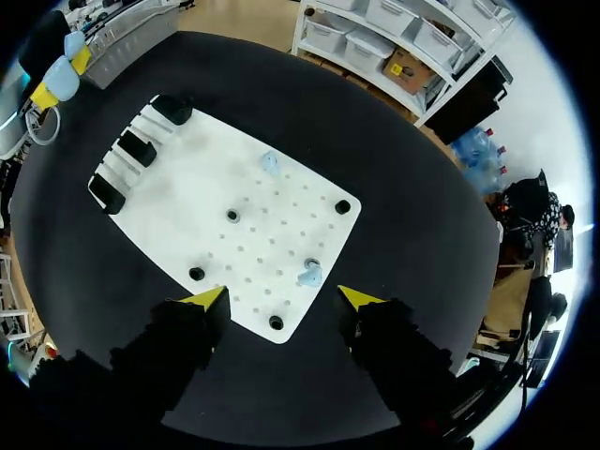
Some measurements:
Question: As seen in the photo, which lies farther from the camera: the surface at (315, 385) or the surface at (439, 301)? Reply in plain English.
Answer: That's the surface at (439, 301).

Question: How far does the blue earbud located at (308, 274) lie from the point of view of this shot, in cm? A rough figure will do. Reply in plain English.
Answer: Looks like 14 centimetres.

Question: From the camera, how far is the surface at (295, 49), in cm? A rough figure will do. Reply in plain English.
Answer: Roughly 116 centimetres from the viewpoint.

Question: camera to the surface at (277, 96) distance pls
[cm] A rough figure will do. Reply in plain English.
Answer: Its depth is about 22 centimetres.

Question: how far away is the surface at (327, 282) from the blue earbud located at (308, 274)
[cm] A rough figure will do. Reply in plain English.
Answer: That's roughly 5 centimetres.

